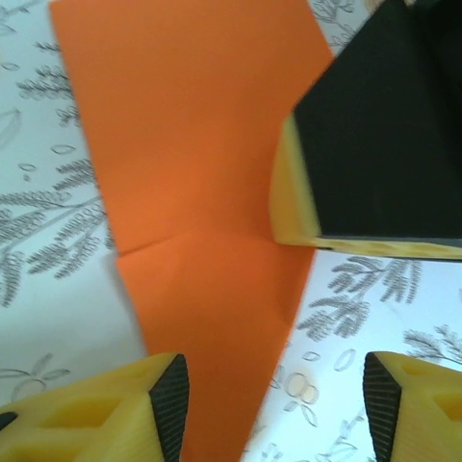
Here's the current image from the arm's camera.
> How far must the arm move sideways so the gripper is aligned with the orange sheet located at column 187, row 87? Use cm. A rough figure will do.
4 centimetres left
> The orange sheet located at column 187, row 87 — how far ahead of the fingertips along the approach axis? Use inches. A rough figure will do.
Approx. 4 inches
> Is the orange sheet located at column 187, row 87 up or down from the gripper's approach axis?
Up
